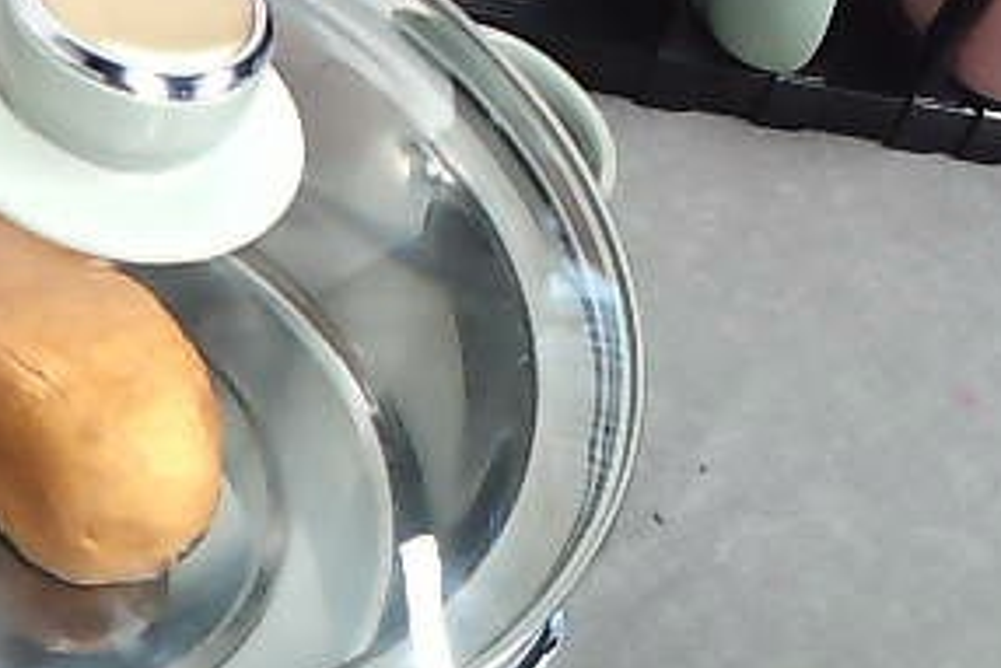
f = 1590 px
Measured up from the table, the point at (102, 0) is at 196 mm.
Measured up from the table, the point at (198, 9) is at 196 mm.
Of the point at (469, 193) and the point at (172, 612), the point at (172, 612) is lower.
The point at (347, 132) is 108 mm above the table.
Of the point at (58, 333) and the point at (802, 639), the point at (802, 639) is lower.
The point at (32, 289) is 107 mm above the table.
